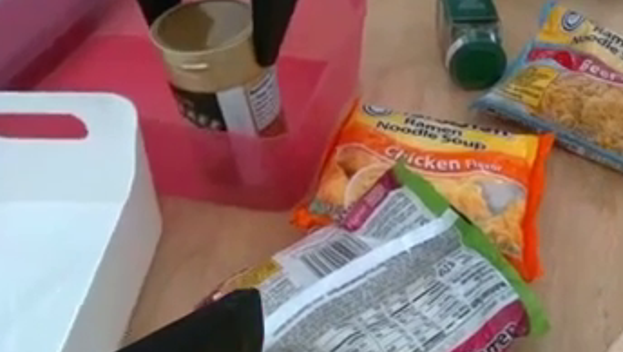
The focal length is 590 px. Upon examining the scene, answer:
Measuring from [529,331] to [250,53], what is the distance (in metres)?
0.199

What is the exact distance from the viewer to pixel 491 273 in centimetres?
28.6

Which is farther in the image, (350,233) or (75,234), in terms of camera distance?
(75,234)

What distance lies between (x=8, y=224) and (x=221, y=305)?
0.328 metres

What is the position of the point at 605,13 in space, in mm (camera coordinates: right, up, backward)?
(271, 151, -513)

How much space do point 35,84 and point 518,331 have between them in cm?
39.9

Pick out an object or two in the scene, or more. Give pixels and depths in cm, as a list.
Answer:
- orange noodle packet (431, 180): 32.9 cm
- white bin (15, 196): 38.3 cm
- jar (218, 66): 30.7 cm
- pink bin (87, 24): 52.3 cm

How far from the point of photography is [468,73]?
1.422ft

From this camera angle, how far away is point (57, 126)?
35.1cm

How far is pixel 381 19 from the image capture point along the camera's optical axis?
531 mm

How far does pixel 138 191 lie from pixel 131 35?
0.805 feet

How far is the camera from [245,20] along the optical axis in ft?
1.068

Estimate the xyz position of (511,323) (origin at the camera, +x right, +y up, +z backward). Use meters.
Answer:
(0.097, -0.072, -0.272)

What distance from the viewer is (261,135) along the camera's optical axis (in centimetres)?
34.1

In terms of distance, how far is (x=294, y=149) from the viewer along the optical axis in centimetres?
34.6

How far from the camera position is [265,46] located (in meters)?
0.308

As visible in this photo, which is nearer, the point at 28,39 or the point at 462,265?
the point at 462,265
